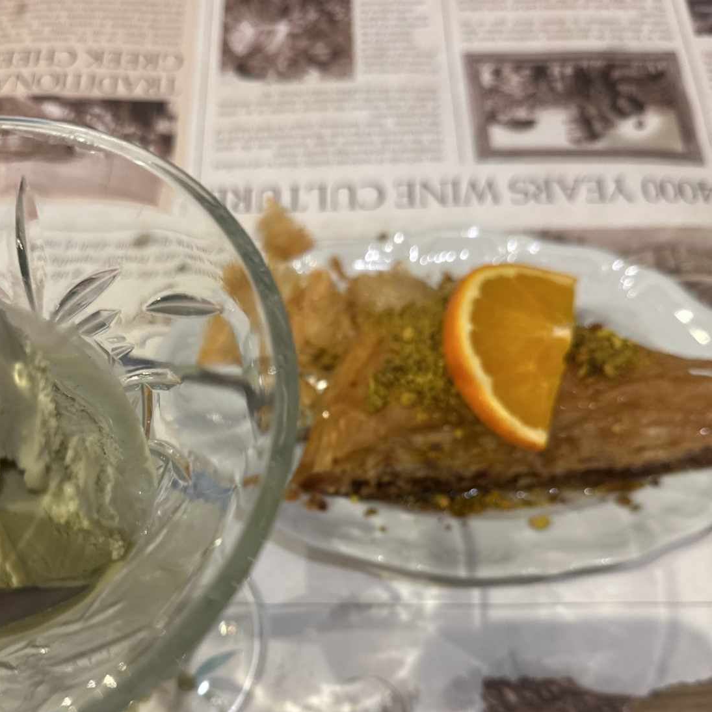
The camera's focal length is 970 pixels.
Please tell me the depth of the orange slice as seen from the camera.
A. 87.6 cm
B. 53.2 cm
C. 19.6 cm
D. 32.3 cm

D. 32.3 cm

Please tell me the depth of the surface at (x=708, y=566) as seen from the camera.
A. 5.3 cm
B. 31.4 cm
C. 9.6 cm
D. 17.4 cm

B. 31.4 cm

Please tell me the depth of the surface at (x=697, y=256) as seen from the camera.
A. 24.2 cm
B. 36.0 cm
C. 53.6 cm
D. 79.6 cm

B. 36.0 cm

Please tell me the depth of the surface at (x=432, y=505) as seen from the camera.
A. 16.0 cm
B. 7.7 cm
C. 3.7 cm
D. 33.3 cm

D. 33.3 cm

Please tell me the depth of the surface at (x=398, y=398) as seen from the camera.
A. 32.8 cm
B. 58.2 cm
C. 10.4 cm
D. 18.4 cm

A. 32.8 cm

Distance from the surface at (x=708, y=566) to the orange slice at (x=510, y=346)?
A. 9.5 cm
B. 4.2 cm
C. 14.3 cm
D. 6.3 cm

A. 9.5 cm

